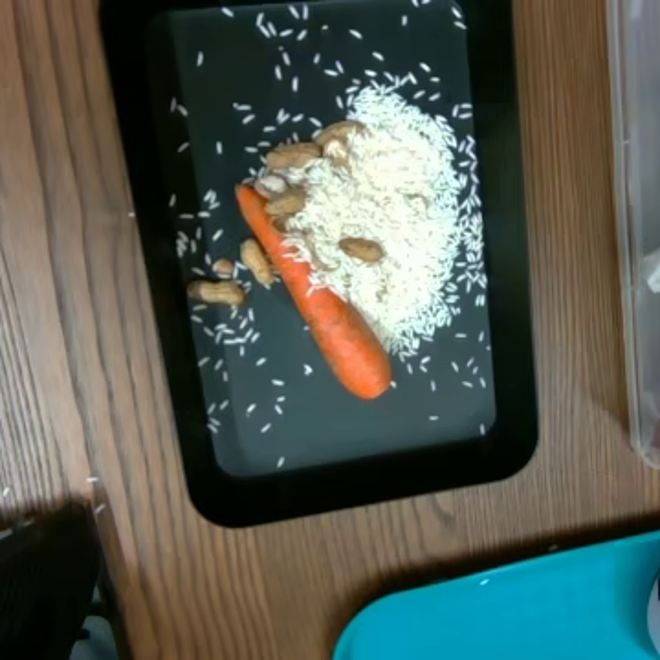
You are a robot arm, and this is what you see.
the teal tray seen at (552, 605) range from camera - 0.390 m.
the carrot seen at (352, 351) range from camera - 0.312 m.
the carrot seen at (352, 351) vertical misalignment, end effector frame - 0.074 m down.
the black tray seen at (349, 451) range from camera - 0.347 m.
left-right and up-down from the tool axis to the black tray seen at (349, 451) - 0.019 m to the left and 0.143 m down.
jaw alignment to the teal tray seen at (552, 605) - 0.113 m to the right and 0.262 m down.
